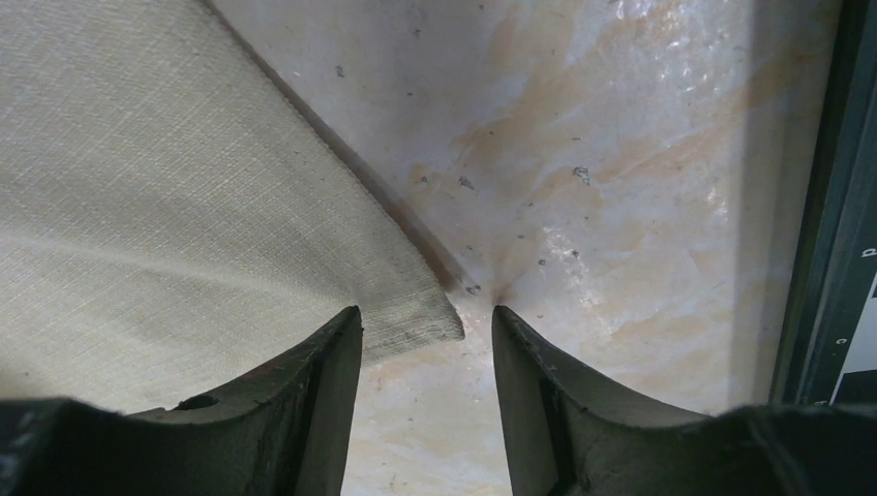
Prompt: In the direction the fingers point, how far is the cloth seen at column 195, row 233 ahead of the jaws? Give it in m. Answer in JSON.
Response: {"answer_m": 0.011}

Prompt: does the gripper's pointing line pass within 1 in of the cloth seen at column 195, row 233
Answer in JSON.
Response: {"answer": false}

